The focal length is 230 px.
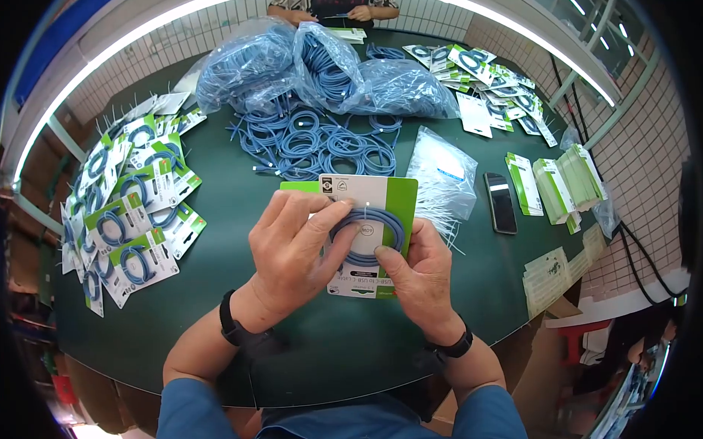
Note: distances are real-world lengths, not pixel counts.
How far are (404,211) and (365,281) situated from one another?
0.377 ft

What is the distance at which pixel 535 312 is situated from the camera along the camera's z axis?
1.242 feet

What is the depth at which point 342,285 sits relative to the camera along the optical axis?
30.6 centimetres

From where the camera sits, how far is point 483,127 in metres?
0.567

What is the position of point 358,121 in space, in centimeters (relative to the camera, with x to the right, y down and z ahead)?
(1.8, -25.3, 56.2)

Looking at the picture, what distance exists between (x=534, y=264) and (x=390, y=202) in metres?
0.475

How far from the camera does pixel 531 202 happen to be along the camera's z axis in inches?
19.34

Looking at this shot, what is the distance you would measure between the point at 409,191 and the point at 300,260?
0.124m

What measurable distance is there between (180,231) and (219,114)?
35.8cm

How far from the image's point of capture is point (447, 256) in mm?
232

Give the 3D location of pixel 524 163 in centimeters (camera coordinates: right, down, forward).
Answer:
(54.2, -17.1, 55.1)

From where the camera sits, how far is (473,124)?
572mm

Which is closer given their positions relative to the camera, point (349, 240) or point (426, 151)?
point (349, 240)

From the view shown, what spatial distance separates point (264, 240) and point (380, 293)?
18.1 centimetres

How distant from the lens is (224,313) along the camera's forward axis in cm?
23.3

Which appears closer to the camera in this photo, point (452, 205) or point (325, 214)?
point (325, 214)

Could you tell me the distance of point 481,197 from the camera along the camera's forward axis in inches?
19.13

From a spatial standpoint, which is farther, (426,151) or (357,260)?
(426,151)

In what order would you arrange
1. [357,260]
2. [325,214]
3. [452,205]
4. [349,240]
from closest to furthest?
[325,214], [349,240], [357,260], [452,205]

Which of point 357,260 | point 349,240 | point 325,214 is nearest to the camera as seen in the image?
point 325,214

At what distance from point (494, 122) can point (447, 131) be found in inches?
8.85

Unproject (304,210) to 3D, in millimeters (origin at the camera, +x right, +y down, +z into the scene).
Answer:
(-41, -8, 201)

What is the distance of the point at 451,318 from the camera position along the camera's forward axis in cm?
24.6
